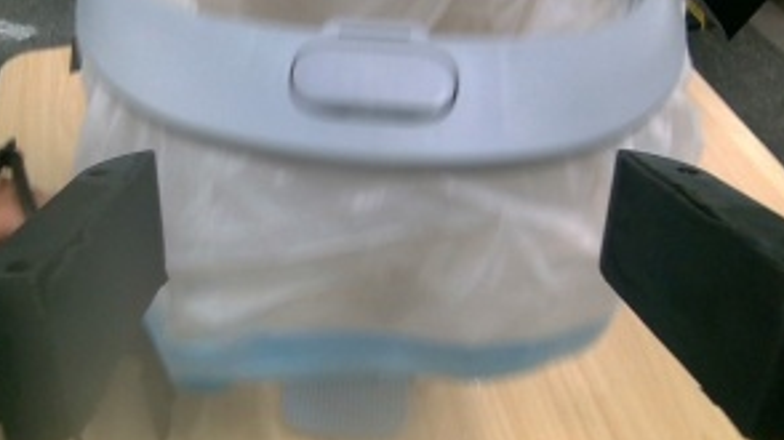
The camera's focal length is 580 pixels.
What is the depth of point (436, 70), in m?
0.144
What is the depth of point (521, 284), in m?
0.159
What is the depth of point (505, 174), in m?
0.141
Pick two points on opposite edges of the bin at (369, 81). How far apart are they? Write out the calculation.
Actual span ≈ 17.3 cm
Edges: (84, 132), (697, 132)
Span in the image = 697 - 84 = 613 px
